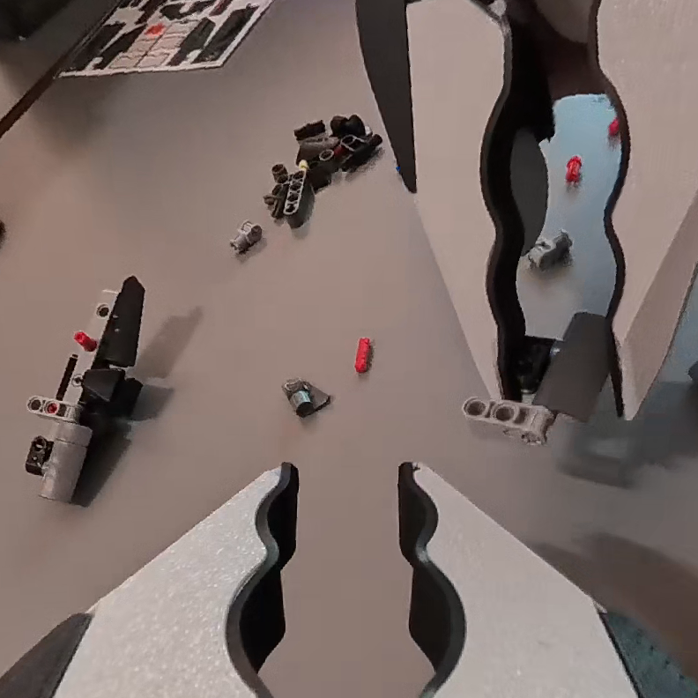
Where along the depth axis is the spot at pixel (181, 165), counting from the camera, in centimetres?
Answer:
Depth: 43.9 centimetres.
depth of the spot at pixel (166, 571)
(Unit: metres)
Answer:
It's about 0.097 metres away.
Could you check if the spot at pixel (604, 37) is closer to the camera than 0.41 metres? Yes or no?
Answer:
Yes
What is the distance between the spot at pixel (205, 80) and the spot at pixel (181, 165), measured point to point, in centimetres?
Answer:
It's about 8.2 centimetres.
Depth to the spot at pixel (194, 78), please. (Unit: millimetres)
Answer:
Looks like 504 millimetres.
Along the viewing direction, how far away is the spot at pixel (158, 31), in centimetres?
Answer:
Around 56.9 centimetres.
